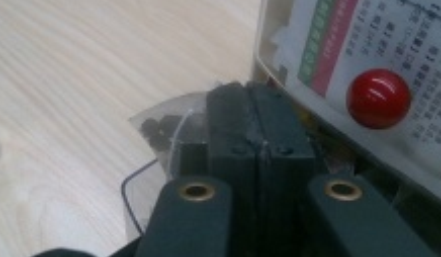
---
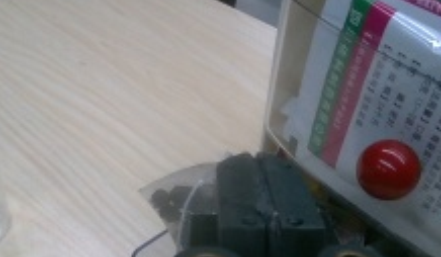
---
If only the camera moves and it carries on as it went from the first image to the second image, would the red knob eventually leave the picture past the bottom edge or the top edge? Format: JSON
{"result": "the bottom edge"}

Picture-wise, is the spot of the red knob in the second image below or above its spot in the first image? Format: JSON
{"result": "below"}

